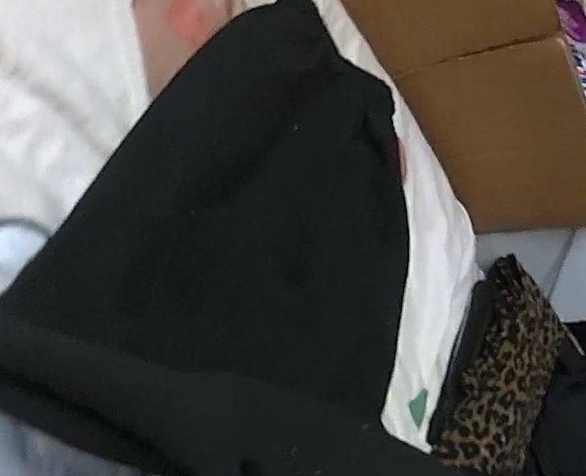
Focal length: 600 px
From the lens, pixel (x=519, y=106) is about 24 in away.
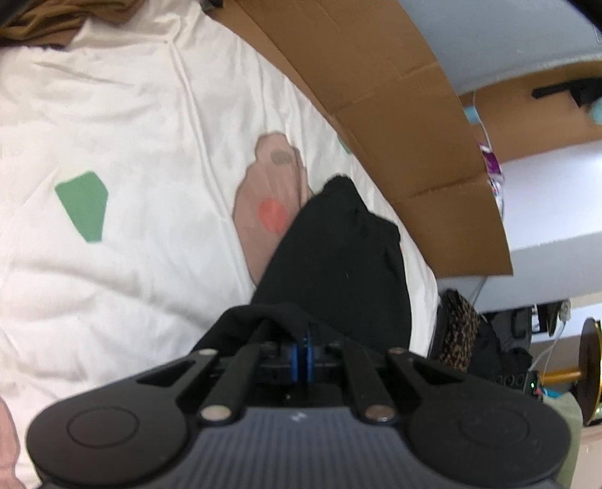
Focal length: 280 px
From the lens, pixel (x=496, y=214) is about 16 in away.
